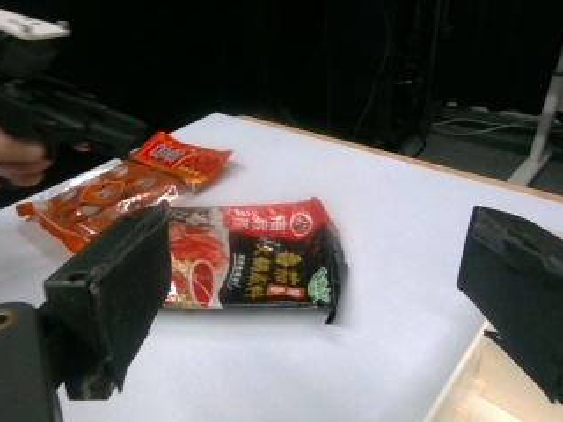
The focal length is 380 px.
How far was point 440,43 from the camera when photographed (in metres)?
1.48

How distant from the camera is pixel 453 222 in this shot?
40.9 centimetres

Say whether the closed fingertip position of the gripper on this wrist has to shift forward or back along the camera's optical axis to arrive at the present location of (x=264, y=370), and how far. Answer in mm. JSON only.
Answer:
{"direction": "forward", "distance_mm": 179}

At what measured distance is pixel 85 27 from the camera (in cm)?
111.8

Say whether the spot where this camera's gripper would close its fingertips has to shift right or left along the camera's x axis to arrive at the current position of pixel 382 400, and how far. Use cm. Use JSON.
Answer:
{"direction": "right", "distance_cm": 6.2}

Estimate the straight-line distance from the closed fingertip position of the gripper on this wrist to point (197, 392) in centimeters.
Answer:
22.3

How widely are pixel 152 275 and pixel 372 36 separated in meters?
1.60

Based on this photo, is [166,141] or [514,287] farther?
[166,141]

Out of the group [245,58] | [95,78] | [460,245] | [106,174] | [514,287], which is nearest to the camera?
[514,287]

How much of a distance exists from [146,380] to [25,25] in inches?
12.10

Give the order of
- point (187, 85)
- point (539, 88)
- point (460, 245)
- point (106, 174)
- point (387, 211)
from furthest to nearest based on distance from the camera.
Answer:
point (539, 88)
point (187, 85)
point (106, 174)
point (387, 211)
point (460, 245)

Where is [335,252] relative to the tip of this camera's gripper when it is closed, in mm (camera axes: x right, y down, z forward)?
(42, 32, 240)

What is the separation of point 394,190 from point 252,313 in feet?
0.79

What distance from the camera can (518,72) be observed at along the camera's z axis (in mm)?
1895

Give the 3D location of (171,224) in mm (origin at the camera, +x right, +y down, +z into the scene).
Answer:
(-114, 14, 396)

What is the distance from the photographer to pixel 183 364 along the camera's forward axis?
0.993ft

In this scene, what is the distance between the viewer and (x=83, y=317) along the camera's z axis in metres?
0.06

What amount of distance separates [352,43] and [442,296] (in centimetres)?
139.2

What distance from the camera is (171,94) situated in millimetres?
1424

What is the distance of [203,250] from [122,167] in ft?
0.88

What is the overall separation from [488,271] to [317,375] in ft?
0.74

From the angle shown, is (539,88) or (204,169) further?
(539,88)

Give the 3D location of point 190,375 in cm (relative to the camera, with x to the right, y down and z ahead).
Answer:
(-7.0, 12.7, 29.4)

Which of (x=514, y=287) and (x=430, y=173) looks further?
(x=430, y=173)

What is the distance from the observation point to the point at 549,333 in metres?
0.07

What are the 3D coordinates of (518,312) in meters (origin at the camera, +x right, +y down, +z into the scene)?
(0.048, 0.021, 0.078)

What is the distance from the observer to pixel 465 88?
209.6 centimetres
